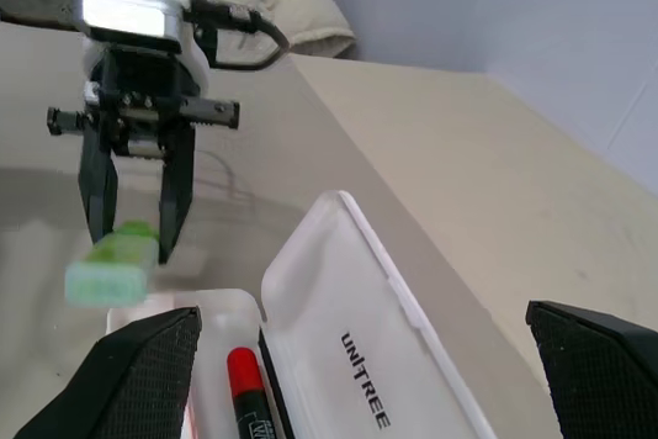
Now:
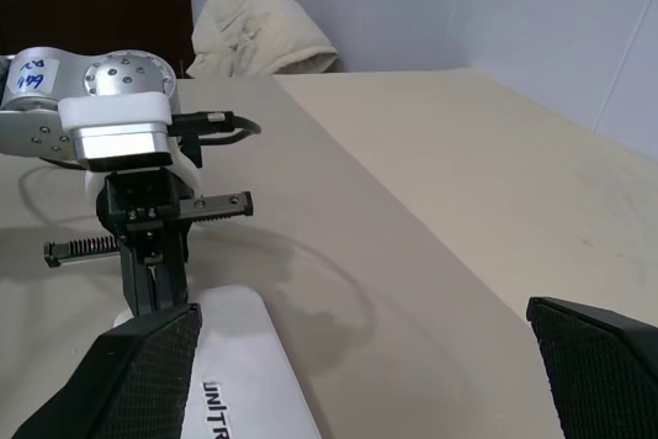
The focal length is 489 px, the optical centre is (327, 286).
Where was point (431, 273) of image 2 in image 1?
[430, 286]
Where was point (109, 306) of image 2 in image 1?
hidden
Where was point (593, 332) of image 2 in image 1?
on the gripper
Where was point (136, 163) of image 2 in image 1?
moved
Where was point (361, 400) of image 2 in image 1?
hidden
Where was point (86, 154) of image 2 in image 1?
moved
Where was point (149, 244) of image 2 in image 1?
moved
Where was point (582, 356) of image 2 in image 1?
on the gripper
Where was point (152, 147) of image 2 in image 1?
moved
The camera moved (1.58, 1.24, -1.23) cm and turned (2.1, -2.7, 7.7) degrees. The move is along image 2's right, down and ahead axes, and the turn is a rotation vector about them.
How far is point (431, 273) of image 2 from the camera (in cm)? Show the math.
Same point in image 1: (430, 286)
Lens distortion: small
Corrected for the turn = (430, 286) rotated by (-2.1, 2.7, -7.7) degrees = (455, 288)
Shift in x = 455 - 431 = 24 px
Pixels from centre = 455 - 327 = 128 px
Depth = (focal length * move right - pixels from centre * move ahead) / shift = (489 * 1.58 - 128 * (-1.23)) / 24 = (772.62 - (-157.44)) / 24 = 930.06 / 24 = 38.8 cm
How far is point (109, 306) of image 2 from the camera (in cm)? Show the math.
Same point in image 1: hidden, so can't triangulate
Depth by eye ≈ 34.1 cm
